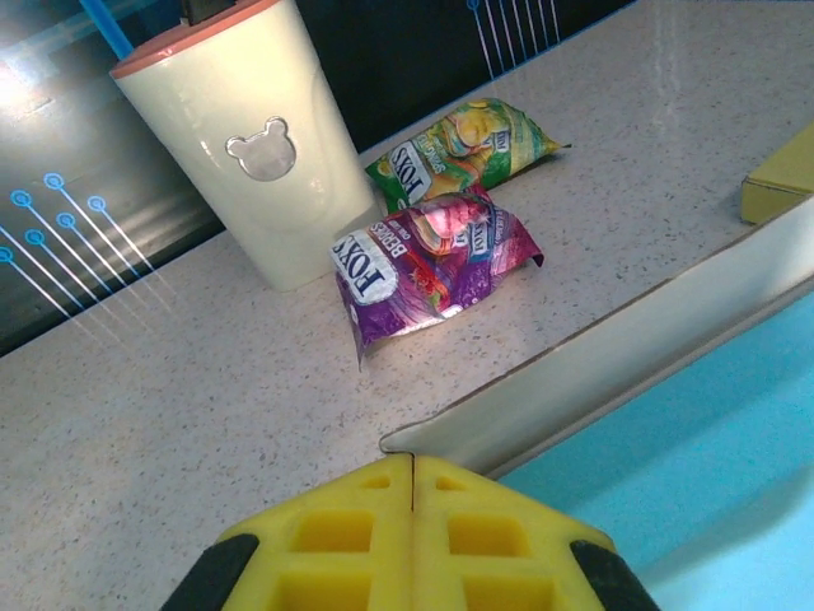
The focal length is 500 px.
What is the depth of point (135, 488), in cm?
32.9
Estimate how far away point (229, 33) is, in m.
0.307
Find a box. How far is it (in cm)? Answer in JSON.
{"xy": [781, 183], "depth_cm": 27.5}
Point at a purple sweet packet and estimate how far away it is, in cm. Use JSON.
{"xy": [434, 257], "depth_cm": 34.5}
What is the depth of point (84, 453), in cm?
37.3
